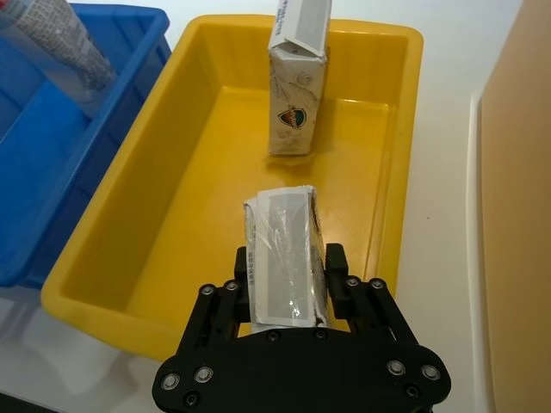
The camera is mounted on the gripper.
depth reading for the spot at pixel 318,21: 195 millimetres
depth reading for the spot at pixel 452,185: 262 millimetres
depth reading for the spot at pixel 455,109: 294 millimetres
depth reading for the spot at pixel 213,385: 104 millimetres
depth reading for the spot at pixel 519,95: 198 millimetres
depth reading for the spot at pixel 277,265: 147 millimetres
